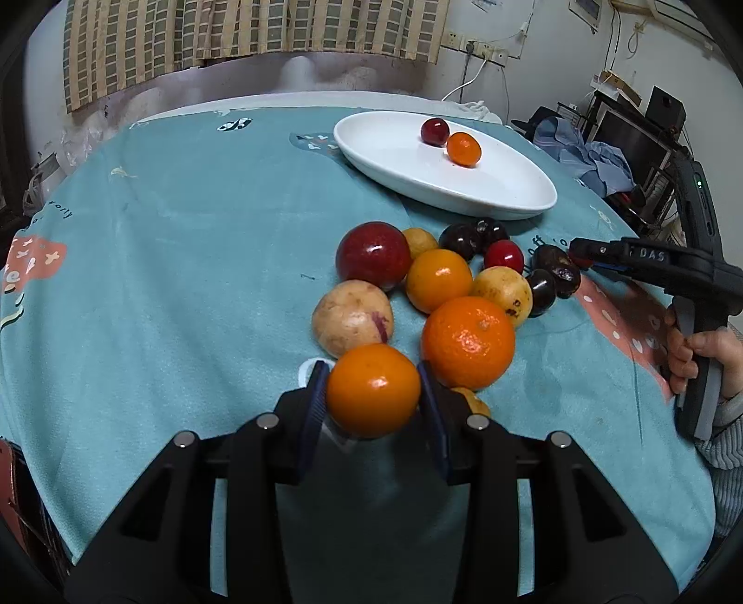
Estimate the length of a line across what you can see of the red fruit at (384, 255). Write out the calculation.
True size: about 3.9 cm
Endpoints: (339, 245), (411, 262)
Size in the image = sqrt((411 - 339)^2 + (262 - 245)^2) = 74 px
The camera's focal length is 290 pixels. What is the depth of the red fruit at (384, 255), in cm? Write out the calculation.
Distance from the camera = focal length * true size / size in the image = 290 * 3.9 / 74 = 15.3 cm
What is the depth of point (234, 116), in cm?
35.8
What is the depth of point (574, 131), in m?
0.856
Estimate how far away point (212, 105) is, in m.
0.439
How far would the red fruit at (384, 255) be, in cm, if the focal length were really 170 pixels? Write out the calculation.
Distance from the camera = focal length * true size / size in the image = 170 * 3.9 / 74 = 9.0 cm
